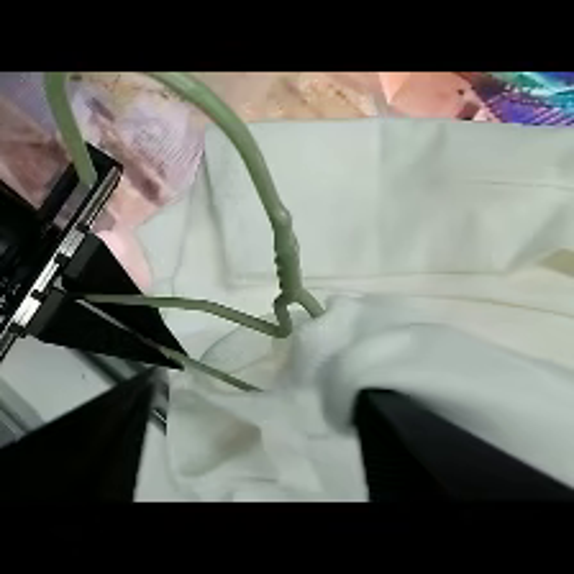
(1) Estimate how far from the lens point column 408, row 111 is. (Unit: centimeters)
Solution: Close to 42.2 centimeters.
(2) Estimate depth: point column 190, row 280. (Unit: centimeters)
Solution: 46.0 centimeters.
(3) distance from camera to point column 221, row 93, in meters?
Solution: Roughly 0.471 meters.
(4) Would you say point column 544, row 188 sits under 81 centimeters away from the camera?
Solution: yes
